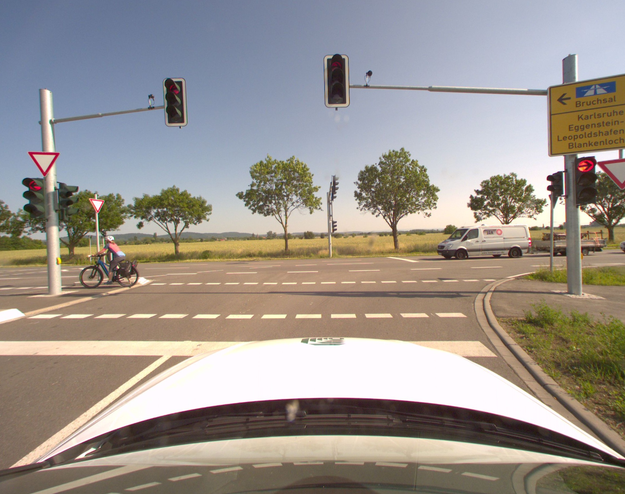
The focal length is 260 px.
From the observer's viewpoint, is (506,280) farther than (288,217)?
No

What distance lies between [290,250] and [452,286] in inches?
1118

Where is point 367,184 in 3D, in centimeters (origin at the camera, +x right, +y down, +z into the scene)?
(713, -794, 3346)

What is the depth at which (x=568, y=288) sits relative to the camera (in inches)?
267

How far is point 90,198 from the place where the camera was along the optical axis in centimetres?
985

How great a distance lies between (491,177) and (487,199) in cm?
318

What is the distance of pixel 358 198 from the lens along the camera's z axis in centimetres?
3568

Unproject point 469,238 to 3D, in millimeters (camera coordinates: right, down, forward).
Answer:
(10363, -553, 17181)

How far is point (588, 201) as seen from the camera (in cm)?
3365

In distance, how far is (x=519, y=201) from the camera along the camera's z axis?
32.2 metres

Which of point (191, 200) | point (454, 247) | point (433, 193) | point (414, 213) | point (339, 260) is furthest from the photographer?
point (414, 213)

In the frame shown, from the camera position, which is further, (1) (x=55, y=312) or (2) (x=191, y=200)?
(2) (x=191, y=200)

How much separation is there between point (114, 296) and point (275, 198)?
2561 cm

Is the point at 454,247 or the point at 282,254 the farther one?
the point at 282,254

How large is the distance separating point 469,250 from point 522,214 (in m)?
22.8

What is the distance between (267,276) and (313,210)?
24592 millimetres

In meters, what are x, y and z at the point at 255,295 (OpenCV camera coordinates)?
(-1.59, 1.32, 7.46)

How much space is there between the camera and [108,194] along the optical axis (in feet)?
127

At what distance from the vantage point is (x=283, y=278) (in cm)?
1047

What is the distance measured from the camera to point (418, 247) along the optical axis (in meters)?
35.2

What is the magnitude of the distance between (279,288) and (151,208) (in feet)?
109

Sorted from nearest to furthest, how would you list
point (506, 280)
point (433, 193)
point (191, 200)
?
point (506, 280) < point (433, 193) < point (191, 200)

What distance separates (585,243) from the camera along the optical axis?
57.2ft
